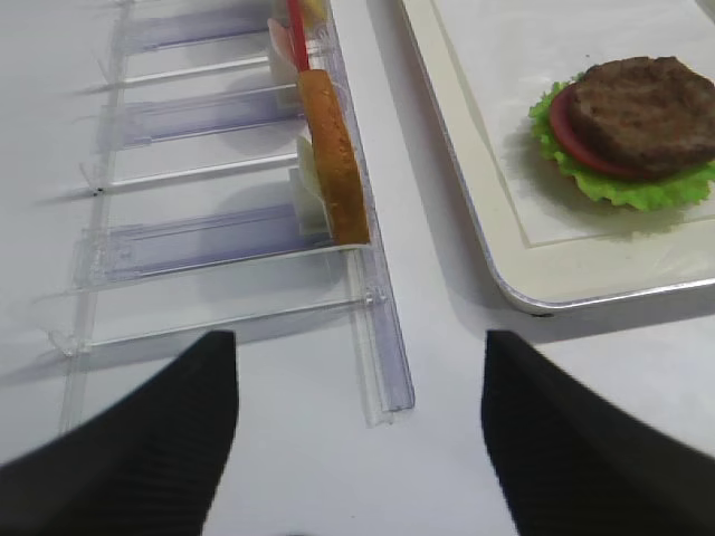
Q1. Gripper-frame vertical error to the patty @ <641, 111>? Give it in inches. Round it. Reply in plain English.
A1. The gripper's vertical error to the patty @ <641, 111>, expressed in its own frame, is 1in up.

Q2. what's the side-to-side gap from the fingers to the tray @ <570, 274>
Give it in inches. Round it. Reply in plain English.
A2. The lateral shift required before the jaws line up with the tray @ <570, 274> is 5in to the right.

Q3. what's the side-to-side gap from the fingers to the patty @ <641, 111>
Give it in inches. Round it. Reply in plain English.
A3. The lateral shift required before the jaws line up with the patty @ <641, 111> is 7in to the right.

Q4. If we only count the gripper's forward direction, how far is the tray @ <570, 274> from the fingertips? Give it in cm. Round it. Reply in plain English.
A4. In the gripper's forward direction, the gap from the tips to the tray @ <570, 274> measures 18cm.

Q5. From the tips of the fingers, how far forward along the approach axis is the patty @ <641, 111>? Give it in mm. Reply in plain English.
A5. The gripper's remaining advance to be level with the patty @ <641, 111> is 225mm.

